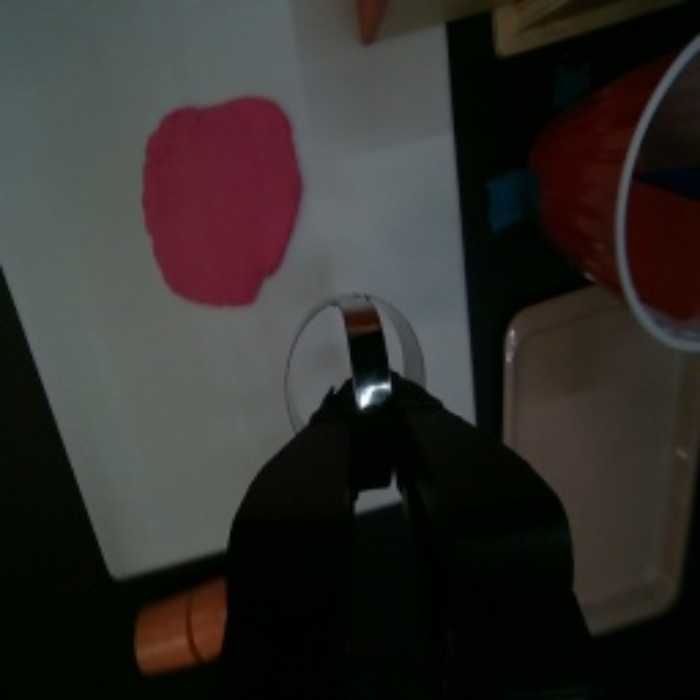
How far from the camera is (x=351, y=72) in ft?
0.806

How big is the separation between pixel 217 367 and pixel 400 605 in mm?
204

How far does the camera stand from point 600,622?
1.171ft

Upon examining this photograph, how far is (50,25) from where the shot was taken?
0.753 feet

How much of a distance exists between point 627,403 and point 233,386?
0.934ft

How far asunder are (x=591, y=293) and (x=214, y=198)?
0.822 ft

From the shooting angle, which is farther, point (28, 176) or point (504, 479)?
point (28, 176)

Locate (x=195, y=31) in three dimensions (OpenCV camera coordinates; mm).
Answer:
(-86, -133, 236)

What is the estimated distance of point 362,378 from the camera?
118 millimetres

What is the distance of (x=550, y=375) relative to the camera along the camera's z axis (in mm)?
303

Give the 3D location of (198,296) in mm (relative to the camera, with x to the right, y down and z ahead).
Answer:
(-95, -25, 267)

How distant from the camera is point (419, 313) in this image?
0.281 m

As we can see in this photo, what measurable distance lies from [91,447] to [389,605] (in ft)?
0.779

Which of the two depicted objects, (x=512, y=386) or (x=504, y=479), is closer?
(x=504, y=479)

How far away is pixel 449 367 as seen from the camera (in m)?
0.293

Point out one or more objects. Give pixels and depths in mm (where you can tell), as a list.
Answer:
- flat red dough (220,198): 255 mm
- cutter ring (348,367)

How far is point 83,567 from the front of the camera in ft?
1.008
